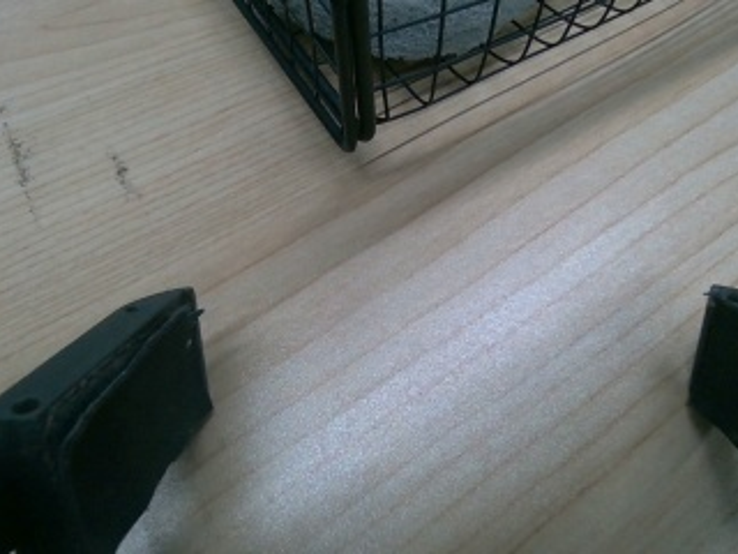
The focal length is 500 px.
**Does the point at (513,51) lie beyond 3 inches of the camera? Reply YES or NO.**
YES

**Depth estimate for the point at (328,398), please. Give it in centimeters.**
10.0 centimeters

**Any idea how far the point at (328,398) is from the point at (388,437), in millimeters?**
14 millimeters

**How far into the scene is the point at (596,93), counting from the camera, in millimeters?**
132 millimeters

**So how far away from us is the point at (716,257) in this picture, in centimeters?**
10.8 centimeters

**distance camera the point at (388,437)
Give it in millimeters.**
95 millimeters

